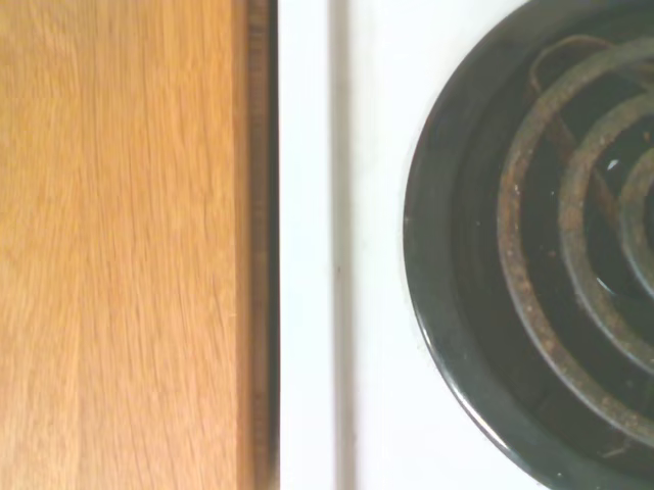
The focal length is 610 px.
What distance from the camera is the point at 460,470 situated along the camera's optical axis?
0.210 meters

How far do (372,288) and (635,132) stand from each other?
0.320 feet

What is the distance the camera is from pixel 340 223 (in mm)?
213

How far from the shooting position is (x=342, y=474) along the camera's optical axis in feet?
0.692

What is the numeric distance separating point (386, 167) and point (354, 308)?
5.1 centimetres

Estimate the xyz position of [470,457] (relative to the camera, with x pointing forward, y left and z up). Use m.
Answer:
(0.210, -0.046, -0.071)

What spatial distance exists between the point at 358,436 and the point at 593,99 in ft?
0.447

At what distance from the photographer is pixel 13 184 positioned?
0.215 metres

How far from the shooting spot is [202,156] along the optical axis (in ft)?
0.703

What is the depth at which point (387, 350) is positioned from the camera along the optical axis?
0.212 metres

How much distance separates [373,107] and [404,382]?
0.096 metres

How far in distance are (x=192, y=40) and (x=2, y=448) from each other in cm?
15.6

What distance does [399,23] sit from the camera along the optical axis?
216mm

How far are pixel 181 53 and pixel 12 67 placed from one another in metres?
0.059

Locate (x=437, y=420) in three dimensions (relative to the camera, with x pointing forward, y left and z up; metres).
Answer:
(0.211, -0.035, -0.059)

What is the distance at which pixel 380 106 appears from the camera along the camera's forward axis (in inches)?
8.46

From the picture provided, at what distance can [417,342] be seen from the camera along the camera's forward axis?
0.213 m

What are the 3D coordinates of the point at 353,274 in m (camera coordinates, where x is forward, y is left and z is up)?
(0.213, -0.006, -0.009)
